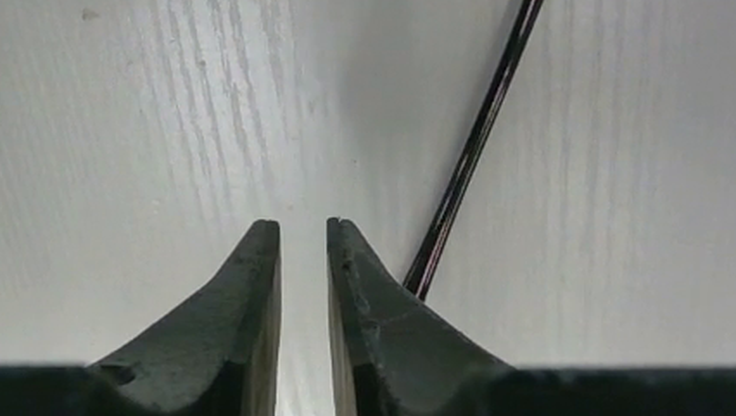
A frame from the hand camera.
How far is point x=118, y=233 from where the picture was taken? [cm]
It's roughly 20 centimetres from the lens.
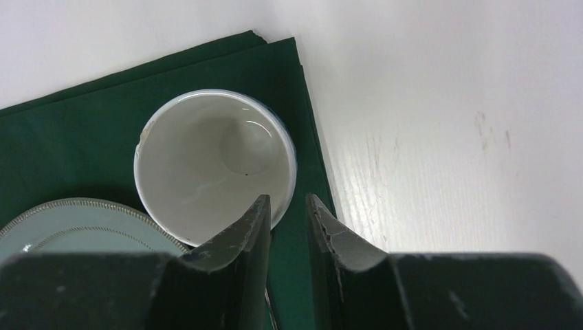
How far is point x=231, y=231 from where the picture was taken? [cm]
It's roughly 9 centimetres from the lens.
